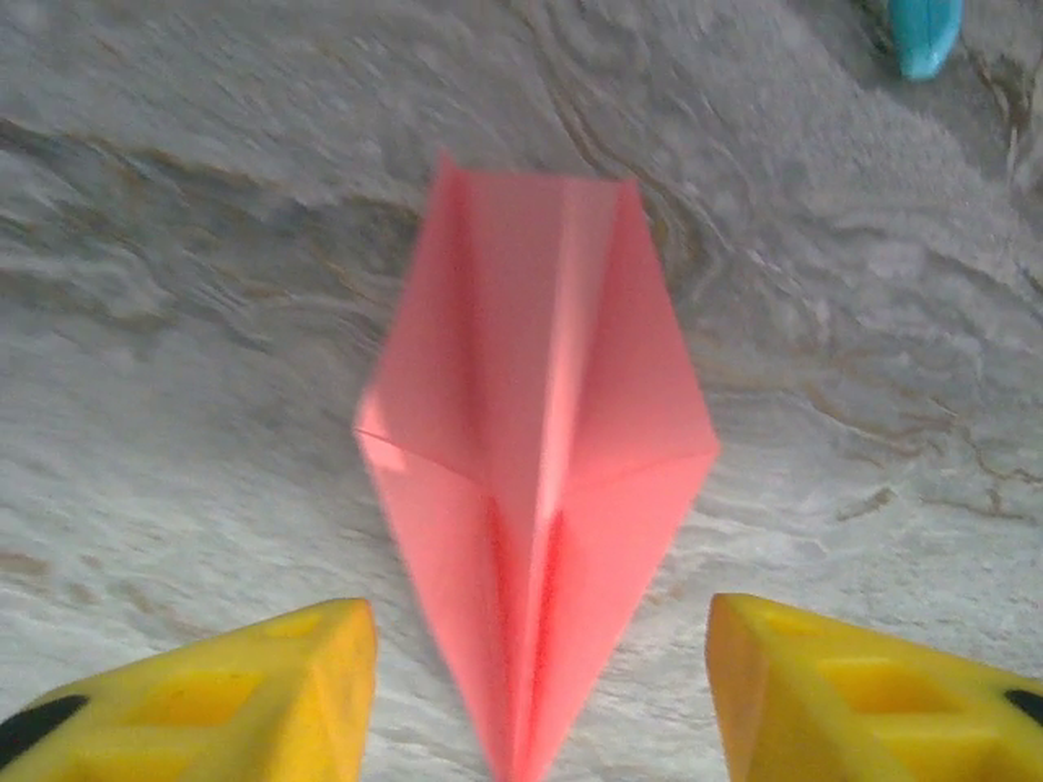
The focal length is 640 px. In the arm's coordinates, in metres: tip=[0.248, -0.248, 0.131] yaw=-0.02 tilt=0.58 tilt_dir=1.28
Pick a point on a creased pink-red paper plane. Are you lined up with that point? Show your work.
Creased pink-red paper plane: at (476, 455)
Spot straight below the gripper: (479, 543)
Gap right in the image: about -0.002 m
Gap up in the image: about 0.027 m
Image right, in the arm's axes = (cos(yaw), sin(yaw)) = (cos(-0.02), sin(-0.02)) = (1.000, -0.020)
Image up, in the arm's axes = (-sin(yaw), cos(yaw)) = (0.020, 1.000)
Move = gap right * image right + gap up * image up = -0.002 * (1.000, -0.020) + 0.027 * (0.020, 1.000) = (-0.001, 0.027) m
New position = tip + move = (0.248, -0.248) + (-0.001, 0.027) = (0.247, -0.221) m
Length of the move = sqrt((-0.001)^2 + 0.027^2) = 0.027 m
Lined up (within 0.02 m)? 0.027 >= 0.02, so no
